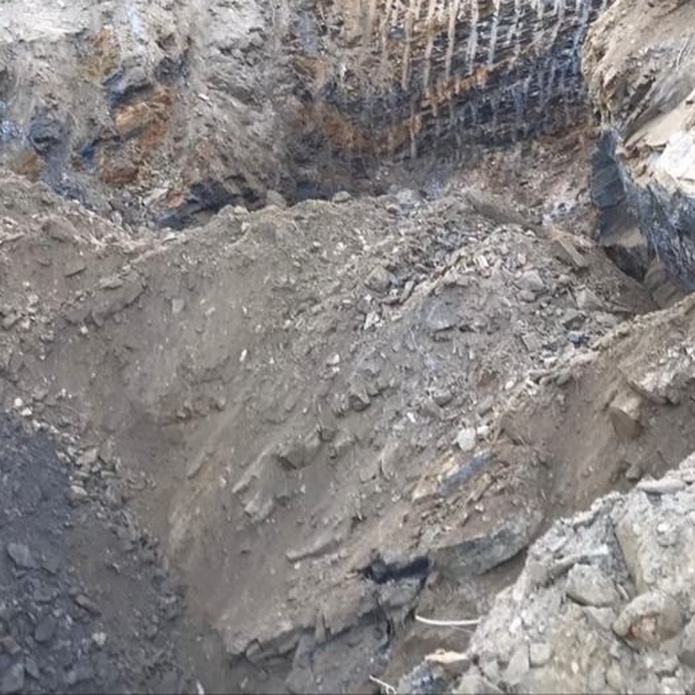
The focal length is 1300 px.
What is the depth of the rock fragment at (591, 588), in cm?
370.3
